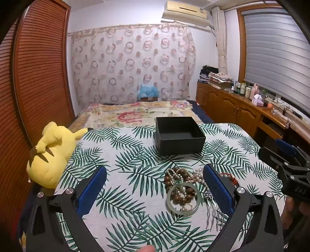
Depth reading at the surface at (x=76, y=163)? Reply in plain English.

The distance from the camera to the surface at (x=76, y=163) is 28.5 centimetres.

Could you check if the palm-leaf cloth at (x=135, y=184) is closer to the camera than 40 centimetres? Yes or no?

yes

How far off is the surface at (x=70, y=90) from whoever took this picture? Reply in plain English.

Judging by eye, the surface at (x=70, y=90) is 179.9 centimetres from the camera.

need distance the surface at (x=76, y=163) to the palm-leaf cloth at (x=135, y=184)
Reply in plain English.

A straight line from the surface at (x=76, y=163) to the palm-leaf cloth at (x=135, y=184) would be 19.0 centimetres long.

